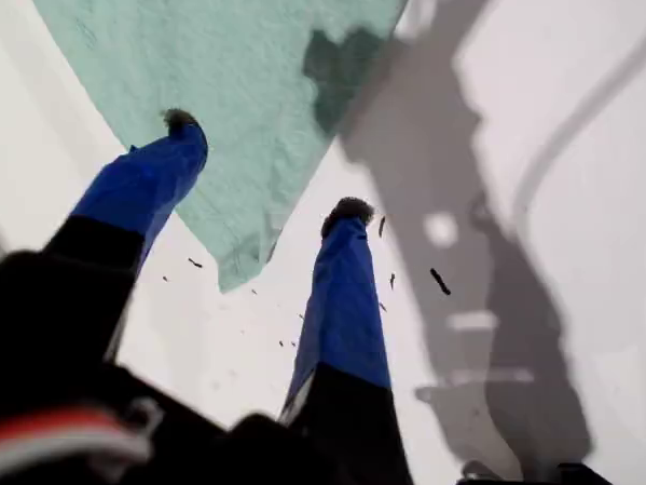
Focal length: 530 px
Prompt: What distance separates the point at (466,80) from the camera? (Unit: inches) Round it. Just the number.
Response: 8

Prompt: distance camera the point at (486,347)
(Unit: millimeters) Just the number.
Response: 247

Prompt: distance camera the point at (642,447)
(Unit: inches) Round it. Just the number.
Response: 9

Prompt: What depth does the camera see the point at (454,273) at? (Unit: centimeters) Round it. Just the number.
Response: 24

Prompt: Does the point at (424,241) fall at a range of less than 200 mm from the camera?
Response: no

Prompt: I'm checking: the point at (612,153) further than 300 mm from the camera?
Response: no

